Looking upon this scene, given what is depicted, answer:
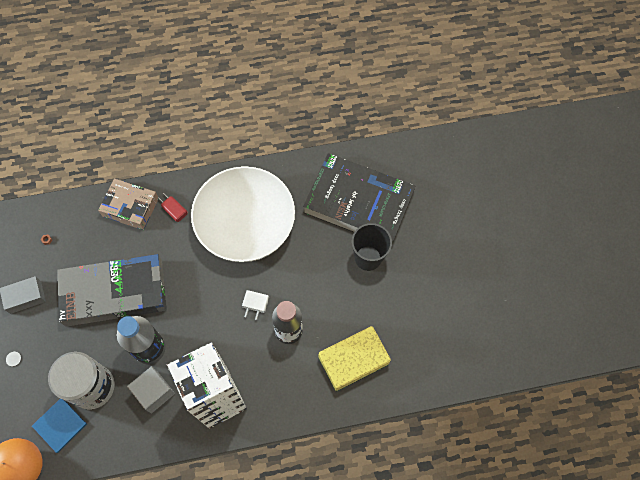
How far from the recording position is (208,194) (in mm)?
1249

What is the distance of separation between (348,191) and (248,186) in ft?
0.605

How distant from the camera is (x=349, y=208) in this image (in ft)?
4.092

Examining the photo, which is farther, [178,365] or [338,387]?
[338,387]

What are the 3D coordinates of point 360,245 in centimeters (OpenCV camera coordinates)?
(7.2, 1.0, 123.3)

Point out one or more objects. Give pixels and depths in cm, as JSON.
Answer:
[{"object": "block", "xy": [151, 390], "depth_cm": 110.4}, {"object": "bowl", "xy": [243, 214], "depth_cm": 126.8}]

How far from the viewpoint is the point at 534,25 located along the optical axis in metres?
2.557

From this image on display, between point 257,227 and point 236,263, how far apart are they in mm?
77

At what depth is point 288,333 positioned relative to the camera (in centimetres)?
111.3

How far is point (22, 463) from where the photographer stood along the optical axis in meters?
1.043

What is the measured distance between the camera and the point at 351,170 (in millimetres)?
1276

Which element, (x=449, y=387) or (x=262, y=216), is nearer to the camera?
(x=449, y=387)

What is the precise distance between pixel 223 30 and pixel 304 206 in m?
1.503

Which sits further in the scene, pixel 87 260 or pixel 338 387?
pixel 87 260

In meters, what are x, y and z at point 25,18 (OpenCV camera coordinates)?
(-1.085, -0.816, 2.542)

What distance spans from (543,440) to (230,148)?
1.355 meters

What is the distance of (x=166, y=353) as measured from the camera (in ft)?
3.858

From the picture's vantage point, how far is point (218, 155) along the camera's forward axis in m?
2.342
